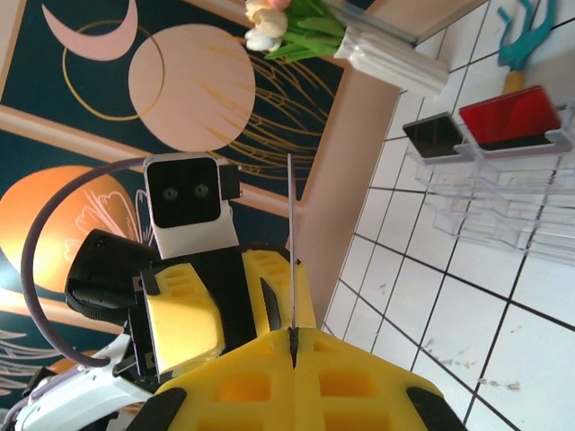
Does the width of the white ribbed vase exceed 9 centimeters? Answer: No.
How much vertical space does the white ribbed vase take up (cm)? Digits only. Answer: 17.2
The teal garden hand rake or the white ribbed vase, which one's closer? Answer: teal garden hand rake
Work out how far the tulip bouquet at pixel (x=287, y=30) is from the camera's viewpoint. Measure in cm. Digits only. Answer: 49.5
